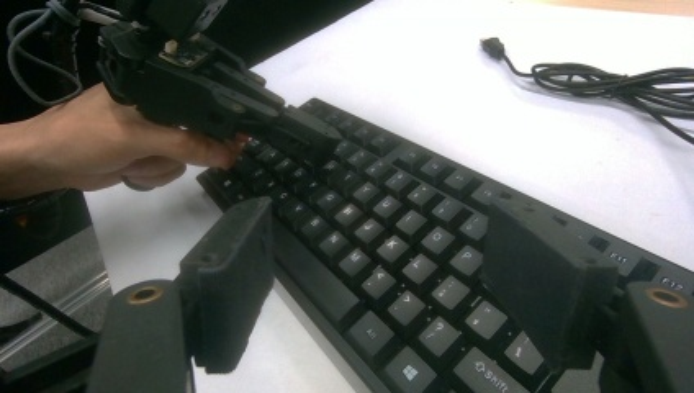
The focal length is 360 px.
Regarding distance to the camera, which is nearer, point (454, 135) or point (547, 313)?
point (547, 313)

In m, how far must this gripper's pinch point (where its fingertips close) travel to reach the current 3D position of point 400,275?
0.076

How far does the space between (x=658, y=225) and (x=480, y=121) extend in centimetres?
13.2

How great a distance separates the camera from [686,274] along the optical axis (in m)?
0.144

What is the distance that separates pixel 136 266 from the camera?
0.256m

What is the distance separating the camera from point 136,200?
312 millimetres

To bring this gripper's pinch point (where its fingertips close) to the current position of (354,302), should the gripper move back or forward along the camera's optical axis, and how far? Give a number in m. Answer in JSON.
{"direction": "forward", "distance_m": 0.061}

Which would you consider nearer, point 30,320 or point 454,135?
point 454,135

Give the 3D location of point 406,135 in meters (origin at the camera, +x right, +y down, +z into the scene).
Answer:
(0.049, -0.050, 0.289)

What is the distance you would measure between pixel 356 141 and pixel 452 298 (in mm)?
142

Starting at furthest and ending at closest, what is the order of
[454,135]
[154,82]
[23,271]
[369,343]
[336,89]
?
[23,271] → [336,89] → [454,135] → [154,82] → [369,343]

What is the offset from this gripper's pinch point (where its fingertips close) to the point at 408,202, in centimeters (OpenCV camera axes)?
(2.8, -0.3, 9.7)

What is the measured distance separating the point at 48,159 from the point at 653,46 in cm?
45.7

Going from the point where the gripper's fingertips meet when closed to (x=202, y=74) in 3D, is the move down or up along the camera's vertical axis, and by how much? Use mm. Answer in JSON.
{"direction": "up", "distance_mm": 78}

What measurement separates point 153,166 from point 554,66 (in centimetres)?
31.6

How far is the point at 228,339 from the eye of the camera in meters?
0.069

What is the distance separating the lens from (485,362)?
14.1cm

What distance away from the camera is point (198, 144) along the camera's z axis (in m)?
0.218

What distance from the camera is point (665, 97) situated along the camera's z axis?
23.3 cm

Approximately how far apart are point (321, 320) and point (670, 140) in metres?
0.240

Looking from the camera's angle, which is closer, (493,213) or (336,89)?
(493,213)

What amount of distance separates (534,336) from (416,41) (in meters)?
0.387

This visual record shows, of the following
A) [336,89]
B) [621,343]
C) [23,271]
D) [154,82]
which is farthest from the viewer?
[23,271]

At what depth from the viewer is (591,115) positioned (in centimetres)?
25.4

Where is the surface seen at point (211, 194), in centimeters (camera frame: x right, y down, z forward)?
(-10.2, -0.2, 27.0)

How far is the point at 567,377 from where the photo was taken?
0.131 meters

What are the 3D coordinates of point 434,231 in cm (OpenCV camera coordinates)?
(4.7, 1.9, 18.8)
